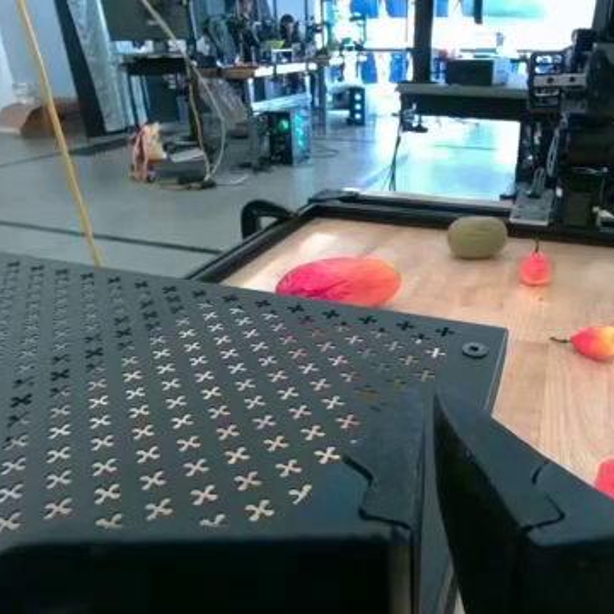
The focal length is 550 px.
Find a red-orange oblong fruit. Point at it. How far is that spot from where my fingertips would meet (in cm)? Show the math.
Where the fingertips would meet: at (422, 409), depth ≈ 11.0 cm
Red-orange oblong fruit: at (345, 280), depth ≈ 50.2 cm
Ahead = object depth - fingertip depth = 50.2 - 11.0 = 39.2 cm
Right of the fingertips ≈ -3.3 cm
Down from the fingertips ≈ -4.8 cm
Straight-line distance = √(ahead² + right² + down²) = √(39.2² + (-3.3)² + (-4.8)²) = 39.6 cm
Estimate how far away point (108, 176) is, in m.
4.740
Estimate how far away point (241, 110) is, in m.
4.964
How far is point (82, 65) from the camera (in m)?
5.276
